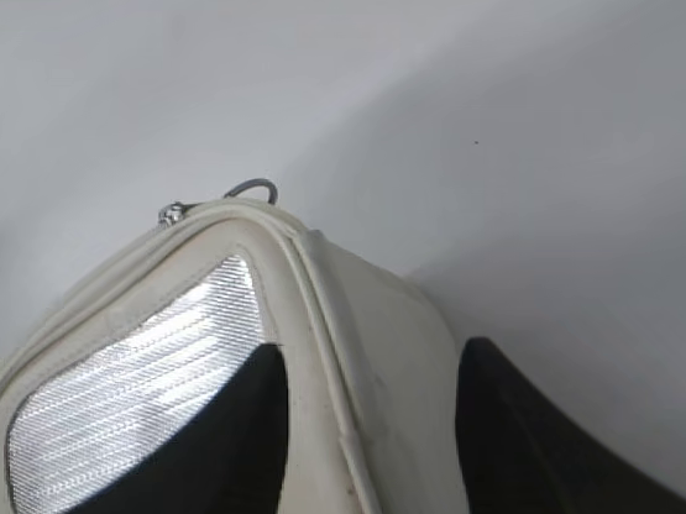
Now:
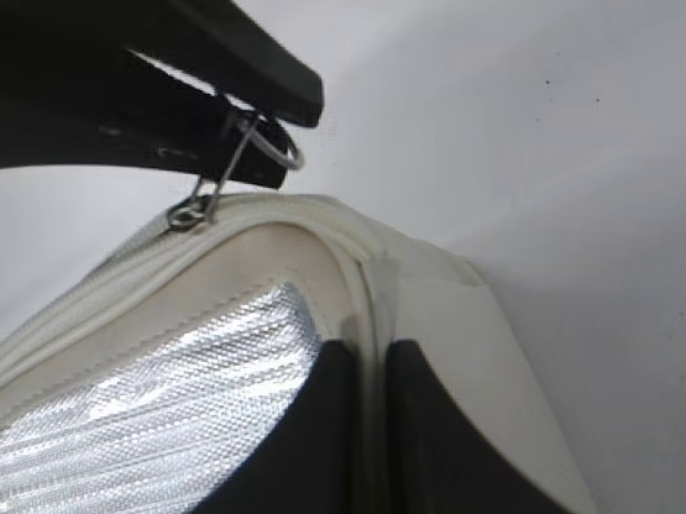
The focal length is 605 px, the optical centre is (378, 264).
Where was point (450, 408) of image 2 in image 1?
on the gripper
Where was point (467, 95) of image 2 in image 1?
[411, 153]
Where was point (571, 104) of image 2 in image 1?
[490, 157]
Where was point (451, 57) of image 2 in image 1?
[399, 124]
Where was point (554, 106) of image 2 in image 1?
[477, 159]
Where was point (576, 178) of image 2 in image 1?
[495, 214]
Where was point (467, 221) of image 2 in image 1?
[413, 252]
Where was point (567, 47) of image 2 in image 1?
[486, 114]
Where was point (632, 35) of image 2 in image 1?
[533, 104]
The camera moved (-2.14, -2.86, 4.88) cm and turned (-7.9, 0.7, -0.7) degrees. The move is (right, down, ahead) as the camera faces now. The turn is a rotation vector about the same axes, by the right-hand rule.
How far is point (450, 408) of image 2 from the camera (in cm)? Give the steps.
Match in image 1: it moves with the camera, so can't triangulate
Depth by eye ≈ 9.1 cm
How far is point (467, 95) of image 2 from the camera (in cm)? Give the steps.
Match in image 1: (411, 153)
Lens distortion: small
Without the rotation = (411, 153) rotated by (7.9, -0.7, 0.7) degrees = (407, 64)
Disparity in x = 407 − 467 = -60 px
Pixels from centre = 407 − 378 = 29 px
Depth = (focal length × move right − pixels from centre × move ahead) / disparity = (605 × (-2.14) − 29 × 4.88) / (-60) = (-1294.7 − 141.52) / (-60) = -1436.22 / (-60) = 23.9 cm
